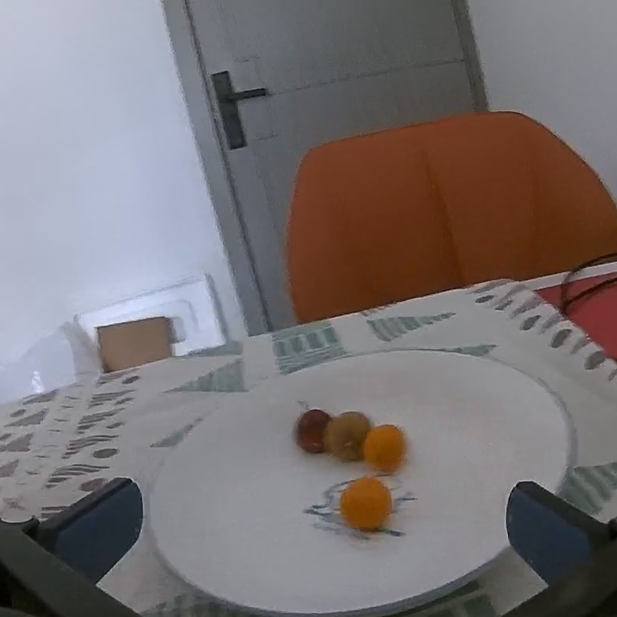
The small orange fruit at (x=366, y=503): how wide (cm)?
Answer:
2.4 centimetres
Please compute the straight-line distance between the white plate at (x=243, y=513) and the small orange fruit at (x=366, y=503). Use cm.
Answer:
7.0 centimetres
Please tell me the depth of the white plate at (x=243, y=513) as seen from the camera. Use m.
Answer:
0.291 metres
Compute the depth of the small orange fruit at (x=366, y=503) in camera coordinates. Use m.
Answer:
0.261 metres
